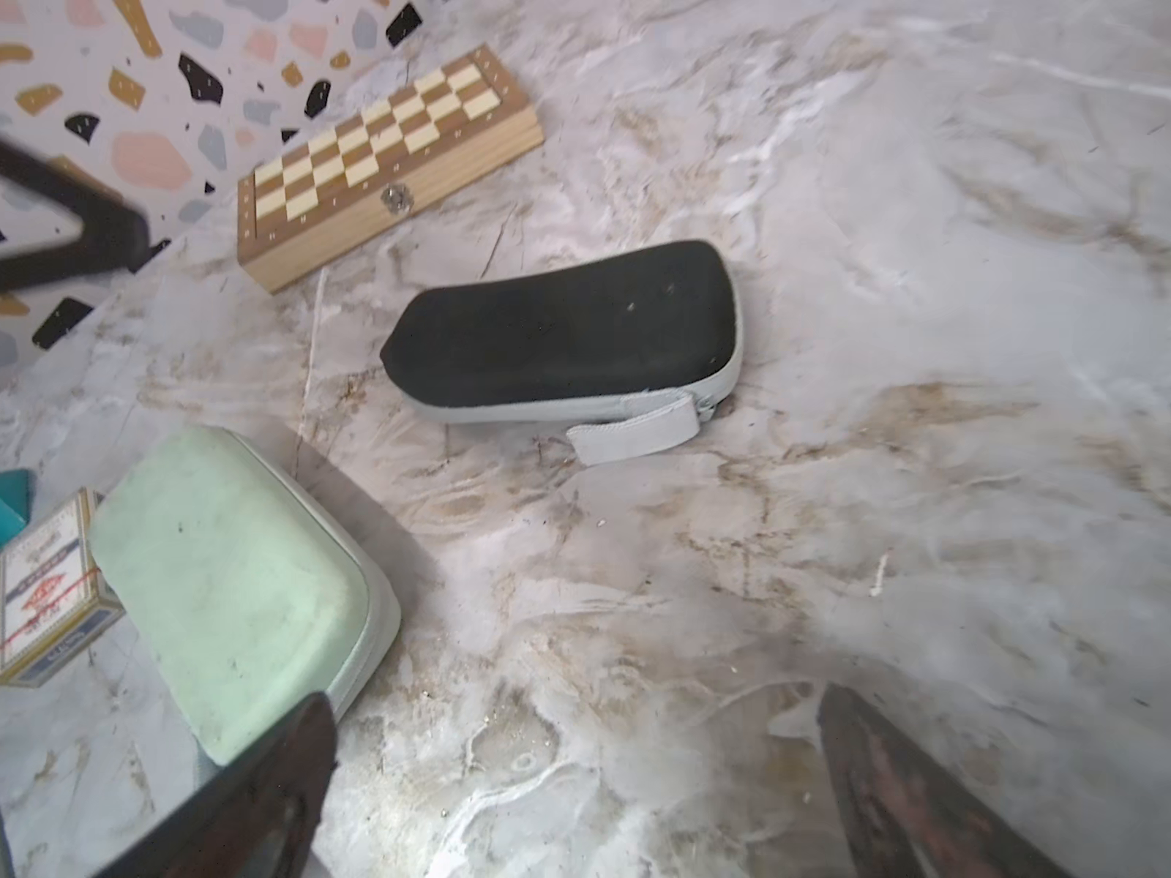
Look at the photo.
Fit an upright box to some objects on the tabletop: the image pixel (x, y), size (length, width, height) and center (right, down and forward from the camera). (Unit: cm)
black and gray case: [641, 348]; [16.4, 8.6, 4.6]; [-1.1, -3.2, 24.2] cm

